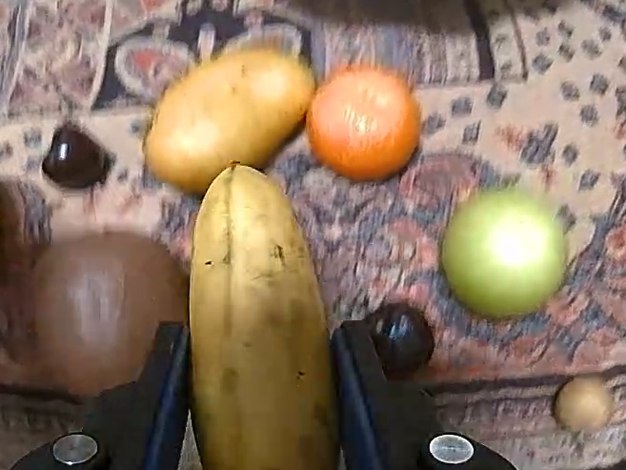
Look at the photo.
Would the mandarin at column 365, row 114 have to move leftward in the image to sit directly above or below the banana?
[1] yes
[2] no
1
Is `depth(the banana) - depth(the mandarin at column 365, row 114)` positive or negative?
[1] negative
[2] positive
1
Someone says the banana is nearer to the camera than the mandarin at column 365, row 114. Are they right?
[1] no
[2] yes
2
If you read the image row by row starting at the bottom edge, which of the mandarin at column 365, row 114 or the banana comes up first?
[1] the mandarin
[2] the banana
2
